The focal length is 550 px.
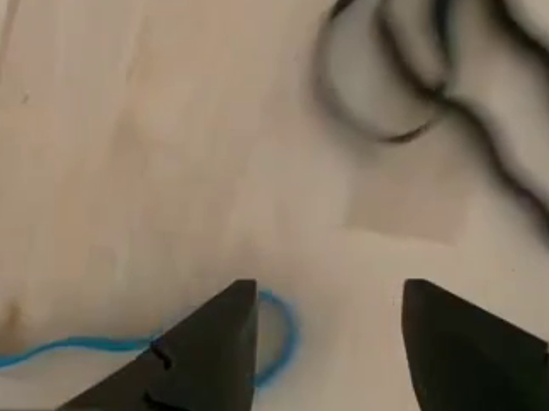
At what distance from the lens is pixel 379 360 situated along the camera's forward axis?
20.7 cm

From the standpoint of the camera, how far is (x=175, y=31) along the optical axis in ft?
0.69

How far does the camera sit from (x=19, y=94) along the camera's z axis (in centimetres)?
20.5

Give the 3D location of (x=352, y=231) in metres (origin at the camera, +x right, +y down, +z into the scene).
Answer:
(0.030, 0.010, 0.210)

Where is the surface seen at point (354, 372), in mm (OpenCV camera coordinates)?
(30, 63, 206)

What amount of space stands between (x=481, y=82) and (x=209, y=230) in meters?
0.12

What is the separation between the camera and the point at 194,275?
0.670 ft

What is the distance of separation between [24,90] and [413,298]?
0.17 meters

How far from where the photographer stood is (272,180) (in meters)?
0.21

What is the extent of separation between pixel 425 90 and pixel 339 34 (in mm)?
41

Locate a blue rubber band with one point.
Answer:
(70, 357)

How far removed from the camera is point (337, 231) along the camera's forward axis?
0.21 meters

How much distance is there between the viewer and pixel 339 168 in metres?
0.21

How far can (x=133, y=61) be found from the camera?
209 millimetres

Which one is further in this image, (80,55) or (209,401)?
(80,55)

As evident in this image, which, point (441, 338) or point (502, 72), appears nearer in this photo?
point (441, 338)

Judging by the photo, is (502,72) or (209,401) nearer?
(209,401)

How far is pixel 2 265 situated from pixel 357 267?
0.431 ft
